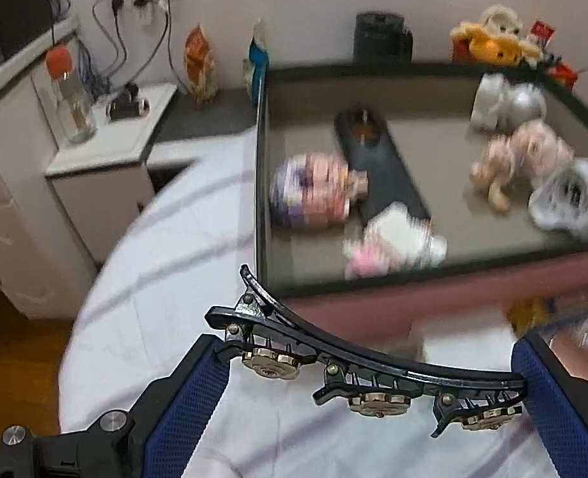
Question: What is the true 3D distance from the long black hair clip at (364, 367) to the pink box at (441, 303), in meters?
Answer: Estimated: 0.09 m.

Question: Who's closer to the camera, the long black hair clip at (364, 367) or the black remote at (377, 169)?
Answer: Should be the long black hair clip.

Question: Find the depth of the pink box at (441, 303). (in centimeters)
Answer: That's 18 cm.

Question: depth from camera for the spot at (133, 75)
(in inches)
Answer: 42 in, roughly.

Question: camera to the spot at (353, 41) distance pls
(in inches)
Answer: Looks like 40 in.

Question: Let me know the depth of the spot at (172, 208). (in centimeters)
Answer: It's 28 cm away.

